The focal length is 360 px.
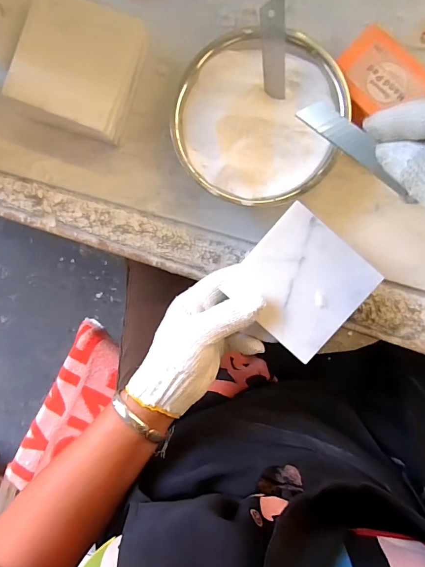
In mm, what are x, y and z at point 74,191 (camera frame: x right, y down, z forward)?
(-144, -93, 369)

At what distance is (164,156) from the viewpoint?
36.4cm

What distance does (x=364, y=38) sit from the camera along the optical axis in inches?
13.38

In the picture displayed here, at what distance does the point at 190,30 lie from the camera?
0.369 m

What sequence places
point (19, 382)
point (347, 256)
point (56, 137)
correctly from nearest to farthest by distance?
1. point (347, 256)
2. point (56, 137)
3. point (19, 382)

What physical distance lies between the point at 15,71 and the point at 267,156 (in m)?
0.240

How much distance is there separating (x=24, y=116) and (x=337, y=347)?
53.9 centimetres

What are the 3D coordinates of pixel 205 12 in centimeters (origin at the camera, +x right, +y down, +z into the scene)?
(-0.9, -26.1, 37.0)

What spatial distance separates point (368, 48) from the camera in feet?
1.112

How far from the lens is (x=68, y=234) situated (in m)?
0.383

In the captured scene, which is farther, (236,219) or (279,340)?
(236,219)

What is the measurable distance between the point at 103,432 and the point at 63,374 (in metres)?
0.277

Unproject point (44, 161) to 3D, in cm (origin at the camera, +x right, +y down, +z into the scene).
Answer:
(-17.4, -12.3, 36.5)

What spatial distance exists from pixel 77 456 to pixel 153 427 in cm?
6.7

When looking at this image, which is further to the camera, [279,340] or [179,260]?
[179,260]

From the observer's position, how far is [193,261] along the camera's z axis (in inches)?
14.91

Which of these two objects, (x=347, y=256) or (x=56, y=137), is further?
(x=56, y=137)

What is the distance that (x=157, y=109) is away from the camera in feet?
1.204

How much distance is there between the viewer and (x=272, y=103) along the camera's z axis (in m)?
0.342

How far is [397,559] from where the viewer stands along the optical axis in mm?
194

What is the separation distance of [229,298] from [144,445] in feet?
0.486

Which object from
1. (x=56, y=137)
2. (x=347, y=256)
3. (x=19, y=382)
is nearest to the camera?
(x=347, y=256)

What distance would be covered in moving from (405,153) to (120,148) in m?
0.250
